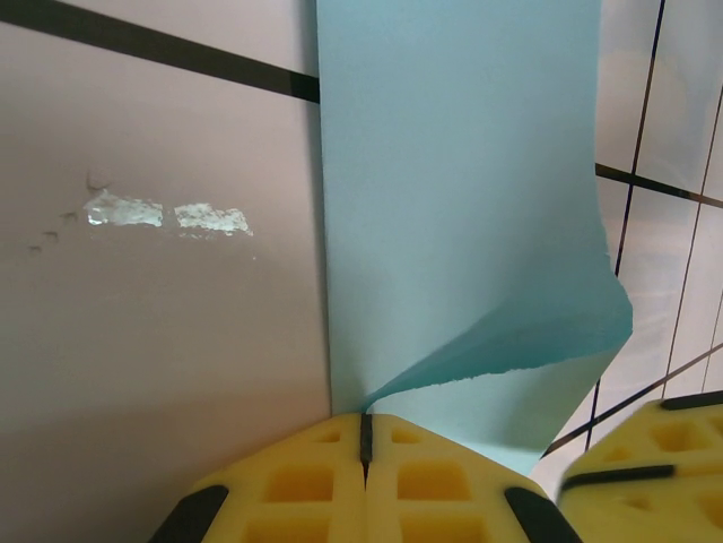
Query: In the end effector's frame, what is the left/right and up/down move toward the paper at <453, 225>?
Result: Right 20 mm; up 36 mm.
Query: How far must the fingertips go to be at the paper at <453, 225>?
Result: 51 mm.
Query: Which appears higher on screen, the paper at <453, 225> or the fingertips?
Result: The paper at <453, 225>.
